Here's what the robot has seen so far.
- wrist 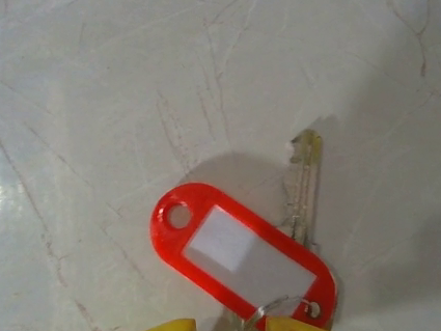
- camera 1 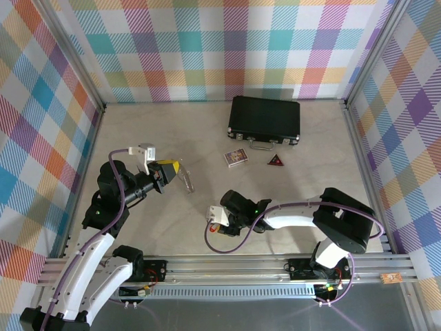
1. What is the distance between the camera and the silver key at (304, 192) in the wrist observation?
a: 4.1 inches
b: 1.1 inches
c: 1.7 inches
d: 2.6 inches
a
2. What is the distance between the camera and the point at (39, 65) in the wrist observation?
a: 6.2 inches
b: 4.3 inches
b
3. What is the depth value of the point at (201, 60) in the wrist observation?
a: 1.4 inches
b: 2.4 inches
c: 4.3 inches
c
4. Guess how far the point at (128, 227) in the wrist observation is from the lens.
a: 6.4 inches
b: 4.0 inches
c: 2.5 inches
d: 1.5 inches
b
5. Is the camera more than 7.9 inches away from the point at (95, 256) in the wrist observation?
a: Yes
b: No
b
